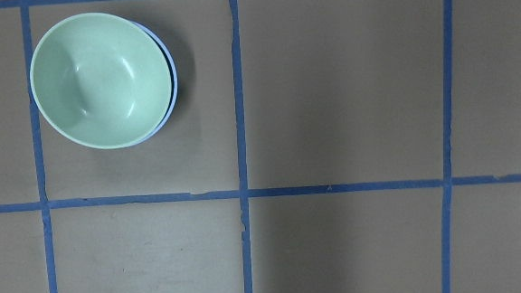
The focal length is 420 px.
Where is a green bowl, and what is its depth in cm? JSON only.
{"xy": [101, 88], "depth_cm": 48.1}
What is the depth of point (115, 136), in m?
0.461
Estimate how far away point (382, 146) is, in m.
0.494
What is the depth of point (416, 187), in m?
0.497
